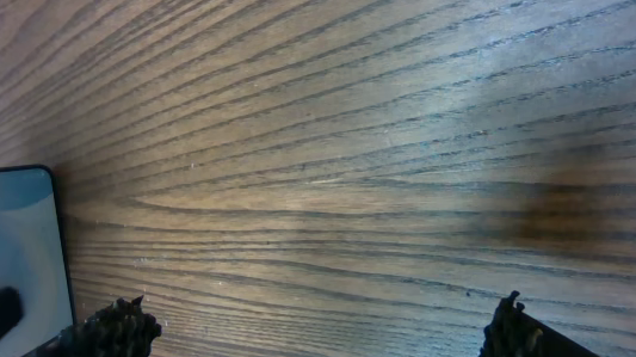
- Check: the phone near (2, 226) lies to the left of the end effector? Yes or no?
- Yes.
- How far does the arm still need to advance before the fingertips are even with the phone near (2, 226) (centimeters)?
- 10.0cm.
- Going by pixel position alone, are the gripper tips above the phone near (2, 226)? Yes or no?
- No.
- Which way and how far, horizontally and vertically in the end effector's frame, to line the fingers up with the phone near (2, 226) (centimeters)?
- 16.8cm to the left / 3.3cm down.
